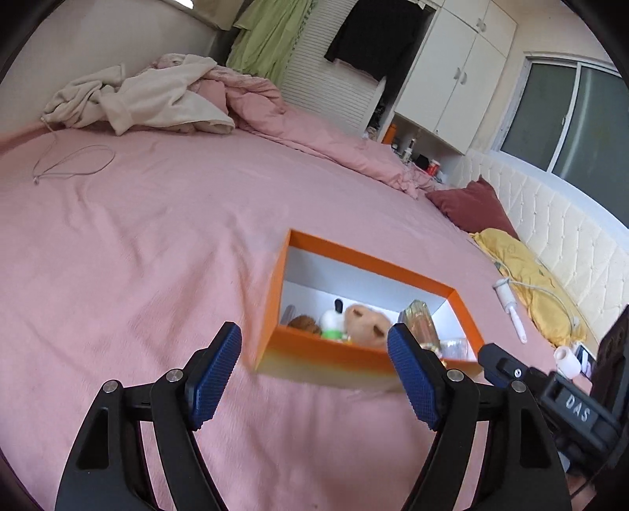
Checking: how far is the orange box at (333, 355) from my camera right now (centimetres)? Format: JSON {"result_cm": 15.5}
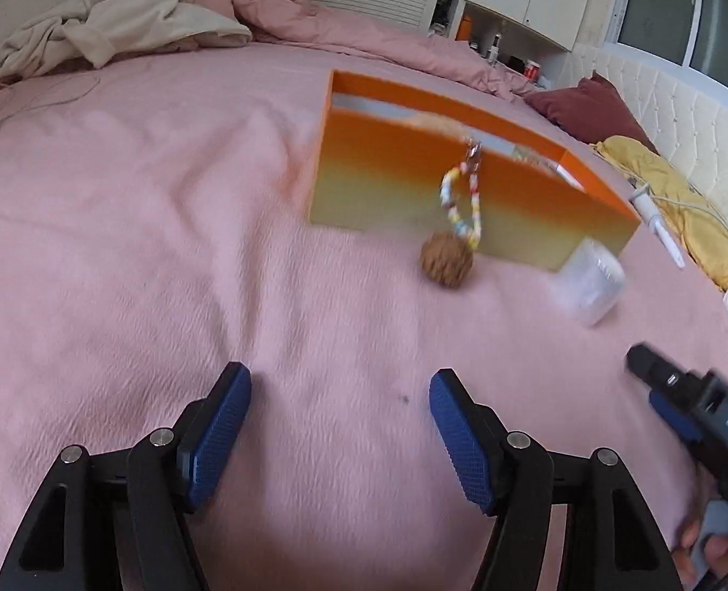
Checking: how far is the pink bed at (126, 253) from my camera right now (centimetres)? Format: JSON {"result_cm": 12.1}
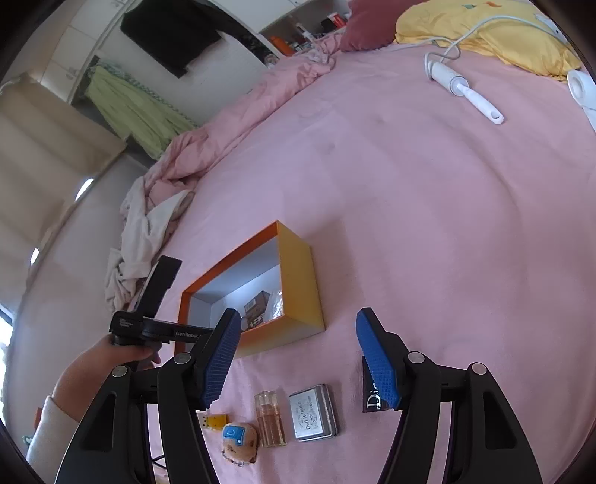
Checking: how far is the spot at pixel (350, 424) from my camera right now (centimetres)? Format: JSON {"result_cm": 15.9}
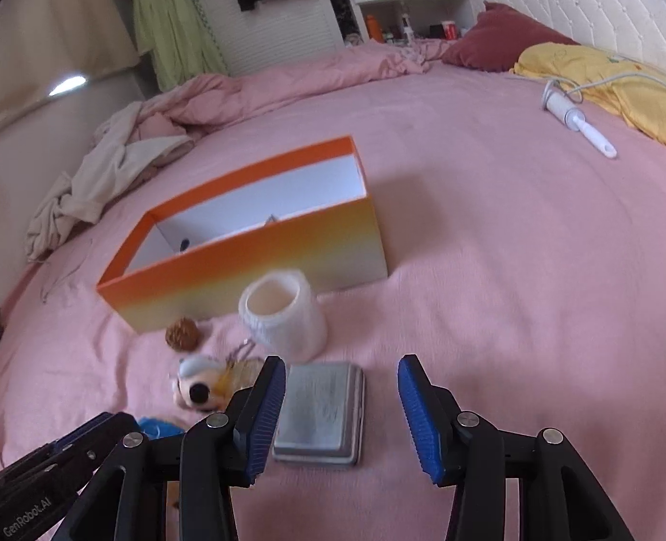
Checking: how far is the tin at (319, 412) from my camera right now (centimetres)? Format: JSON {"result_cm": 12.4}
